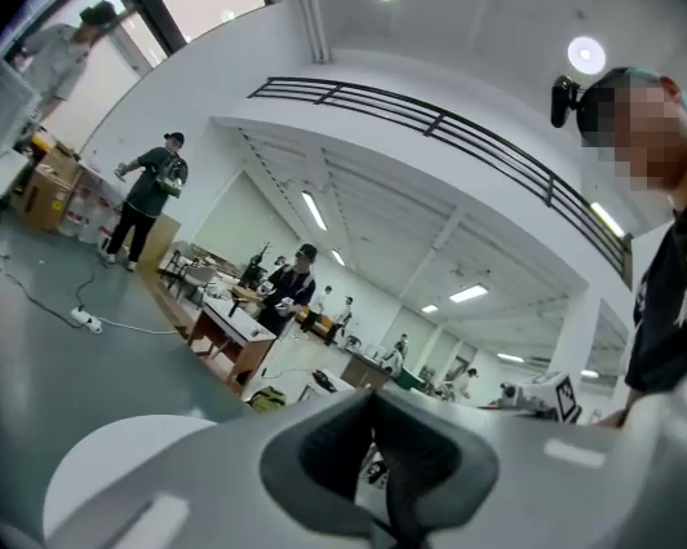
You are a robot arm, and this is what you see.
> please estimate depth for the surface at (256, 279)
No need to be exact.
523 centimetres
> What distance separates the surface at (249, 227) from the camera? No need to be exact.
478 centimetres
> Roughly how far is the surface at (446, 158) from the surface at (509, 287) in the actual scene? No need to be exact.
227 centimetres
